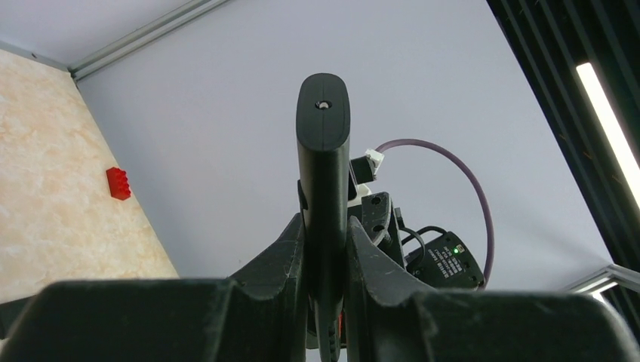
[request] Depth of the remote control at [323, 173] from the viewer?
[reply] 84 mm
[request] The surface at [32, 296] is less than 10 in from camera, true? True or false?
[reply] false
